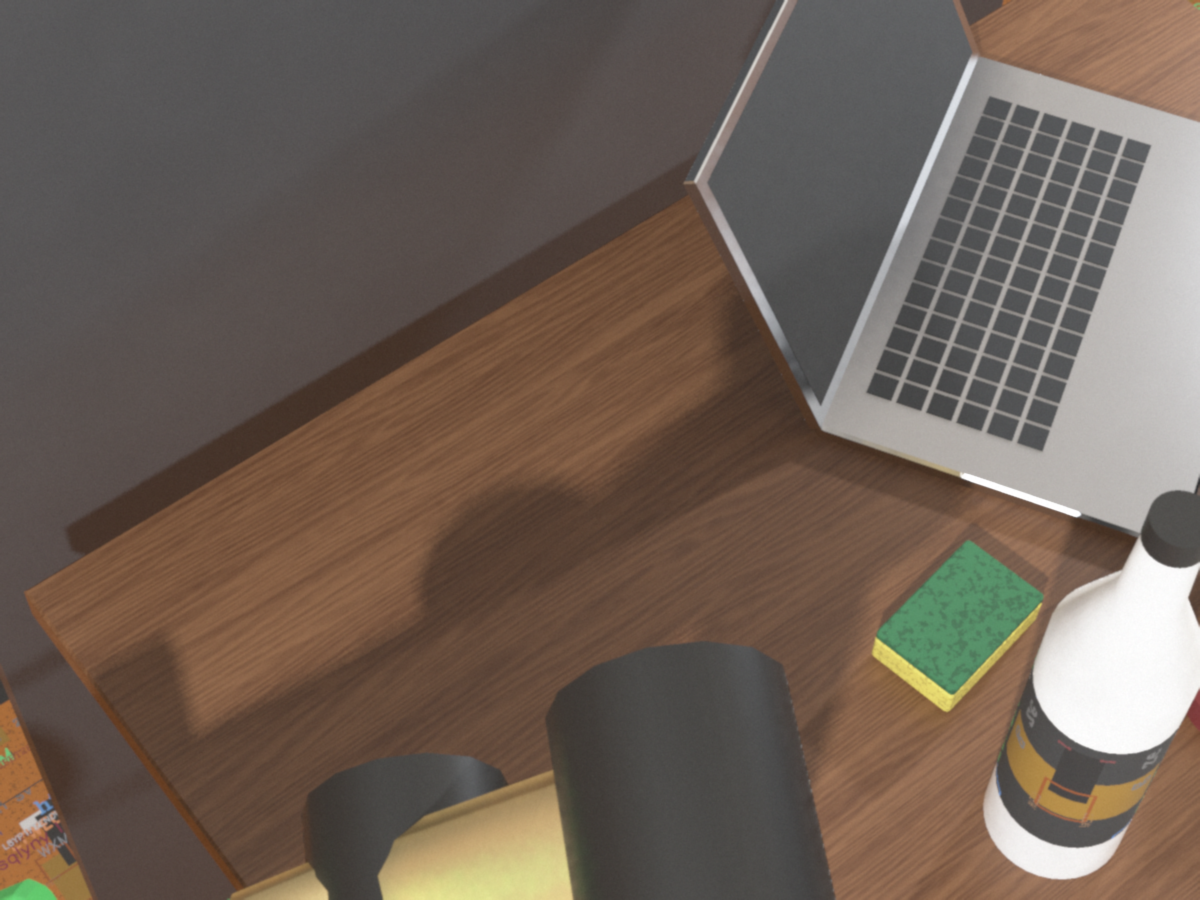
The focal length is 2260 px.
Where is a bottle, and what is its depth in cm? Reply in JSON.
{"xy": [1101, 703], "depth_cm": 105.7}
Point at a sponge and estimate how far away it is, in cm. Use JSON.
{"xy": [957, 625], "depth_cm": 126.7}
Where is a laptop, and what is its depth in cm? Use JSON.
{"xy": [964, 258], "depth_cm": 143.2}
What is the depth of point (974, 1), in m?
1.741
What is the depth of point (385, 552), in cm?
131.6
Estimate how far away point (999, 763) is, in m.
1.191
